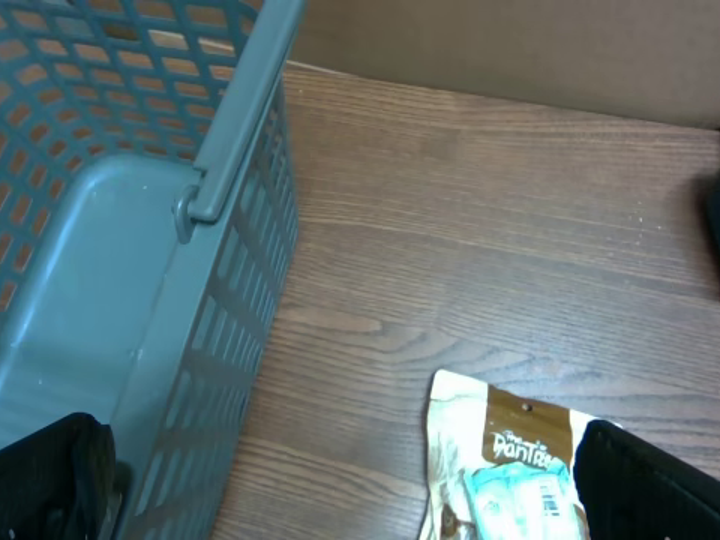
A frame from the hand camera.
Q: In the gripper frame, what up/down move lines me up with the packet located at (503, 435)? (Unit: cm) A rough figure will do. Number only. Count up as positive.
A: -20
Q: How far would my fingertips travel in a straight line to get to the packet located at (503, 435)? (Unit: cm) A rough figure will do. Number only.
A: 32
